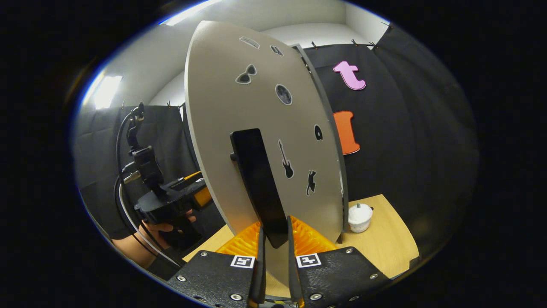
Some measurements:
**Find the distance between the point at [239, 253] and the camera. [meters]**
0.069 m

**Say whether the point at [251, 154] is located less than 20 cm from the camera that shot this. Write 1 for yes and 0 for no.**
1

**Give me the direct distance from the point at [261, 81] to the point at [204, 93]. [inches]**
3.2 in

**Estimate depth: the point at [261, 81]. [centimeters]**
14.5 cm

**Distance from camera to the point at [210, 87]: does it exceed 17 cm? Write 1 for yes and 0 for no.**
0

